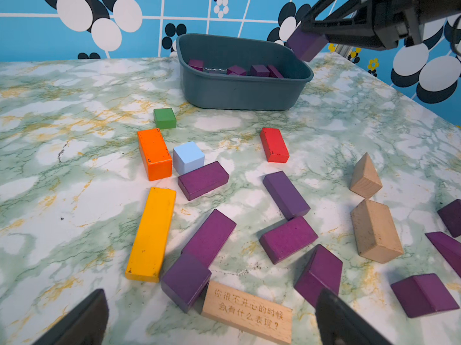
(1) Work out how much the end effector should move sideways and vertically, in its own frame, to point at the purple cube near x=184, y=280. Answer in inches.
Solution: left by 0.8 inches / down by 2.5 inches
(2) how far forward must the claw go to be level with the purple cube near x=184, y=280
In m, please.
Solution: ~0.060 meters
